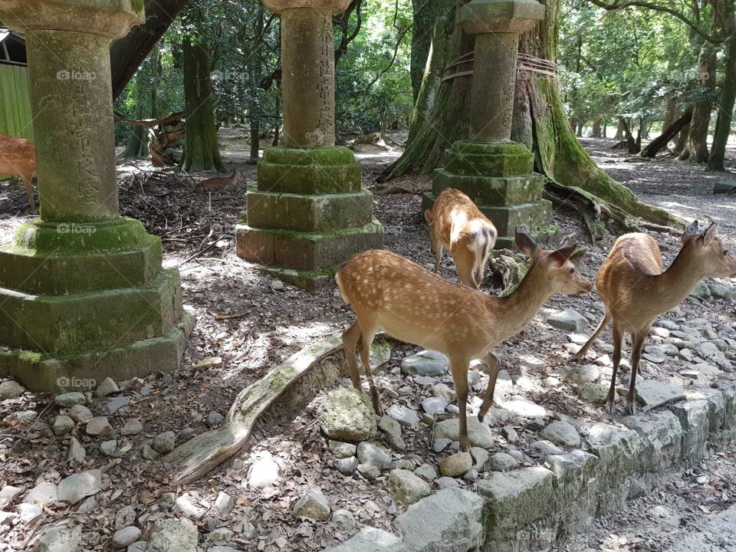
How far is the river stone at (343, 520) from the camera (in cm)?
271.9
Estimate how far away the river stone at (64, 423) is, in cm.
321.9
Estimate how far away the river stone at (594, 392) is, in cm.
397.1
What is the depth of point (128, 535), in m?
2.557
